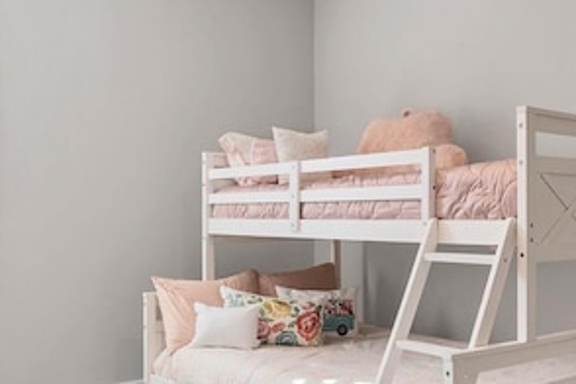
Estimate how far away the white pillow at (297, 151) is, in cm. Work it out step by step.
Endpoints: (275, 152), (329, 152)
True size: about 25.6 cm
Apparent size = 329 - 275 = 54 px
Focal length: about 740 px
Depth = focal length * true size / apparent size = 740 * 25.6 / 54 = 350.8 cm
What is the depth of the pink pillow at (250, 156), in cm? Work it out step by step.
Endpoints: (220, 147), (275, 148)
True size: about 27.4 cm
Apparent size = sqrt((275 - 220)^2 + (148 - 147)^2) = 55 px
Depth = focal length * true size / apparent size = 740 * 27.4 / 55 = 368.7 cm
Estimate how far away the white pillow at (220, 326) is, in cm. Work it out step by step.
Endpoints: (194, 325), (258, 327)
True size: about 29.4 cm
Apparent size = sqrt((258 - 194)^2 + (327 - 325)^2) = 64 px
Depth = focal length * true size / apparent size = 740 * 29.4 / 64 = 339.9 cm
